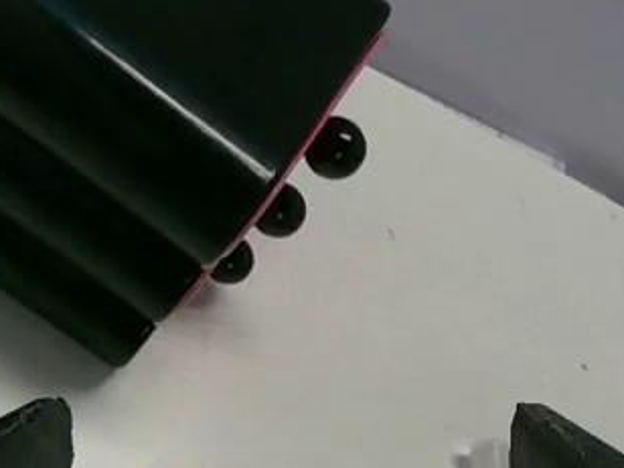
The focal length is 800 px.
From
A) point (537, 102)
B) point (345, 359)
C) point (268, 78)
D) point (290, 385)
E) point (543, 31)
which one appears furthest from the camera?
point (537, 102)

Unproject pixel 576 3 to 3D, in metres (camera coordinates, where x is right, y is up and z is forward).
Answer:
(0.215, 0.186, 0.670)

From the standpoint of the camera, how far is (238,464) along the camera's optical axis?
0.447 meters

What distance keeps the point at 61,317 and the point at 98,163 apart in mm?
121

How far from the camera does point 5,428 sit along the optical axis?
0.122 metres

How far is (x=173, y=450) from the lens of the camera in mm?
432

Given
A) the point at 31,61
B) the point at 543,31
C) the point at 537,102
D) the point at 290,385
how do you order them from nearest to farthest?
the point at 31,61 < the point at 290,385 < the point at 543,31 < the point at 537,102

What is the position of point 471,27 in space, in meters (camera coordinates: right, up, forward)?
(0.135, 0.173, 0.698)

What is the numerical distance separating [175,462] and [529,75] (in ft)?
1.599

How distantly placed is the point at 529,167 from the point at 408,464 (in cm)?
36.0

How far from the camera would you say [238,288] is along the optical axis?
51.4cm

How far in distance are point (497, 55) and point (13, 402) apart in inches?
20.06

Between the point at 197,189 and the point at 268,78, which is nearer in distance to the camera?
the point at 197,189

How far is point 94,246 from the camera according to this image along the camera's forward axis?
1.191ft

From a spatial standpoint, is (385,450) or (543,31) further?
(543,31)

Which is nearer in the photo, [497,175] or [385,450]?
[385,450]

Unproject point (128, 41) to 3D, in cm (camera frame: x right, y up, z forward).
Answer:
(-7.0, 7.3, 31.5)

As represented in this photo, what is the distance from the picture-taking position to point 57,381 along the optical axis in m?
0.419

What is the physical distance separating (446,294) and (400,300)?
0.158ft

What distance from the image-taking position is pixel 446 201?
26.38 inches

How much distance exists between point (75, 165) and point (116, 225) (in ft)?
0.121

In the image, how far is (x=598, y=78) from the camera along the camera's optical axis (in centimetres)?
73.0

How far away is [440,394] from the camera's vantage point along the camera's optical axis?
0.558m
